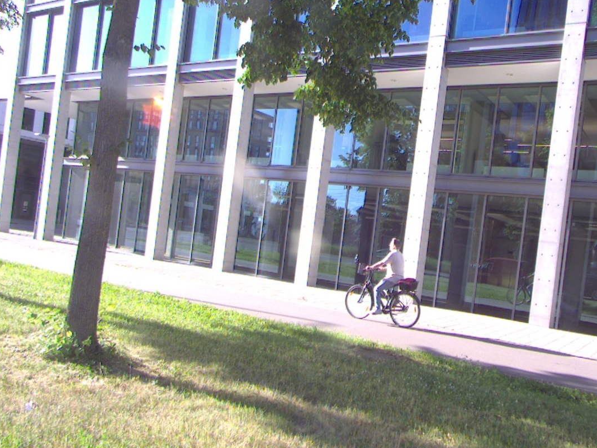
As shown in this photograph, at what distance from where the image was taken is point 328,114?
6.72 m

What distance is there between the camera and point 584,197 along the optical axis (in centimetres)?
1412

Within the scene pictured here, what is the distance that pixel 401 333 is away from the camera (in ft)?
33.5

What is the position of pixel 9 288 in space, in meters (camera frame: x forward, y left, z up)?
(9.86, 4.74, -1.05)

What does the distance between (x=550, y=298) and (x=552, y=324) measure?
2.05 ft

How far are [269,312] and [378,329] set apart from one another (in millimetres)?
2368

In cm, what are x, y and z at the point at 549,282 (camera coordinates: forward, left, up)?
(1279, -613, -135)

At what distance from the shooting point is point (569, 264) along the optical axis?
1570cm

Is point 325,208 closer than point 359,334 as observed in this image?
No

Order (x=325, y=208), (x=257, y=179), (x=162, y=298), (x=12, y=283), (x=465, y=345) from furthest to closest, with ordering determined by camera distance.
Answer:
(x=257, y=179), (x=325, y=208), (x=162, y=298), (x=12, y=283), (x=465, y=345)

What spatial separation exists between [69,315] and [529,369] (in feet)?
22.1

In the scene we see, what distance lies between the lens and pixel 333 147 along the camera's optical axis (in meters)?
17.8

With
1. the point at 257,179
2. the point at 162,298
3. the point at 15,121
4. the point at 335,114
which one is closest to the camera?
the point at 335,114

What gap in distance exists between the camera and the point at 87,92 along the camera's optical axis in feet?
87.2

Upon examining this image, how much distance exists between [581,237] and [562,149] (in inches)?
157

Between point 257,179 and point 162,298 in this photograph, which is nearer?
point 162,298

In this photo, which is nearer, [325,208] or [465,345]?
[465,345]

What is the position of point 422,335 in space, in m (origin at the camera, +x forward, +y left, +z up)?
(10.22, -2.36, -2.04)

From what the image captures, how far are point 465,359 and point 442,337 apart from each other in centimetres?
300

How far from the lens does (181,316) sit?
370 inches

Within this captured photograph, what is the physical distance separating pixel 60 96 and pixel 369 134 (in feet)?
77.7

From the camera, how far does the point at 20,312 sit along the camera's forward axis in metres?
7.95

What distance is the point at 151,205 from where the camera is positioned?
22295mm
